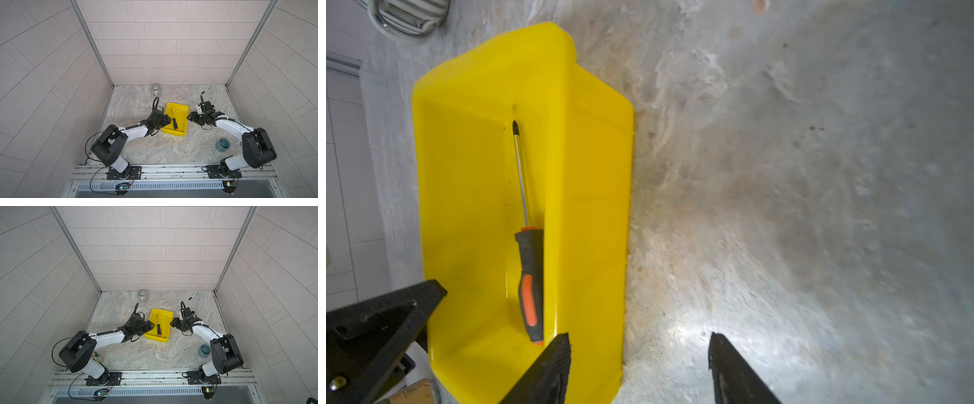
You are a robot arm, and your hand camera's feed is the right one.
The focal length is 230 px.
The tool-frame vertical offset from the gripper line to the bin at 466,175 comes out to 1.8 centimetres up.
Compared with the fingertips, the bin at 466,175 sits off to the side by 16.6 centimetres to the left.
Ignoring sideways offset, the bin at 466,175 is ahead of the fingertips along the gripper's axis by 15.1 centimetres.
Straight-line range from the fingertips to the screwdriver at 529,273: 13.8 centimetres.
